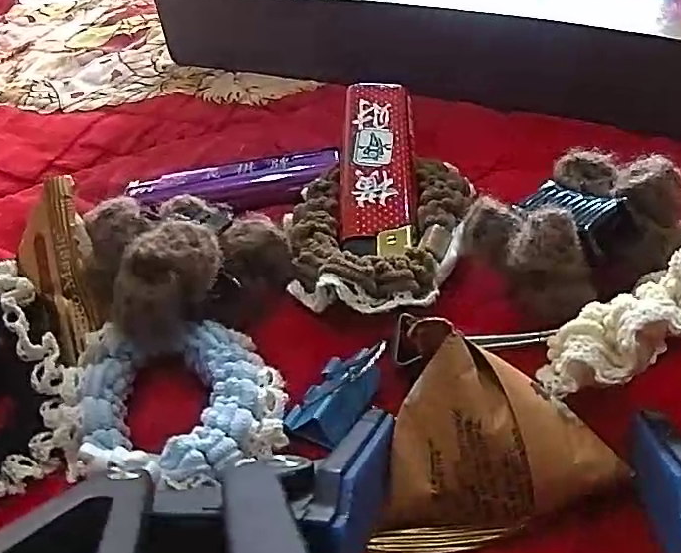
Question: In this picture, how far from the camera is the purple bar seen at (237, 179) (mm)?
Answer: 259 mm.

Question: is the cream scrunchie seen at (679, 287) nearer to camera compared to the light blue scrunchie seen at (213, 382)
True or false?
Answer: True.

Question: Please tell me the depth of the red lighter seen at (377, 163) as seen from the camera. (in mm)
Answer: 236 mm.

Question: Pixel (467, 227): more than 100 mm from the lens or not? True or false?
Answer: True.

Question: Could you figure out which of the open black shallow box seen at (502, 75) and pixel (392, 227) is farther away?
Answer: The open black shallow box seen at (502, 75).

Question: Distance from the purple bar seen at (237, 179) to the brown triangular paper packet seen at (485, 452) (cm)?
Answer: 16.0 cm.

